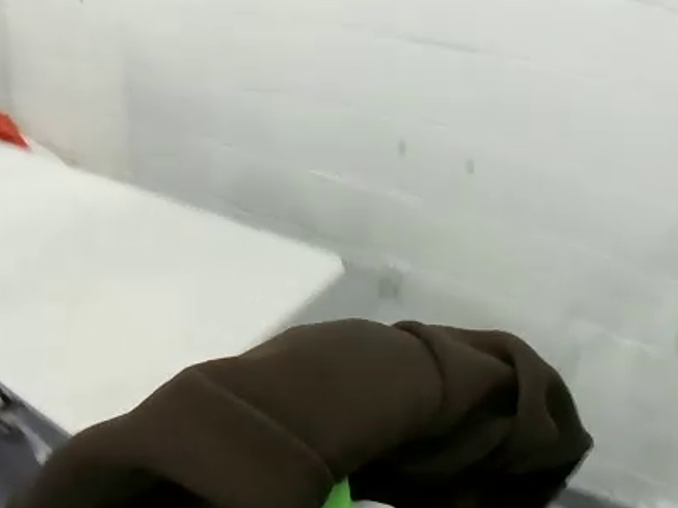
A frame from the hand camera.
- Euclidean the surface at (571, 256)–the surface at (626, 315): 0.21 meters
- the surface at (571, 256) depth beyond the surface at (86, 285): 0.42 meters
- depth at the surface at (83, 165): 2.12 meters
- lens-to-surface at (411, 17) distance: 1.34 meters
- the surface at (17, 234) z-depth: 1.09 meters
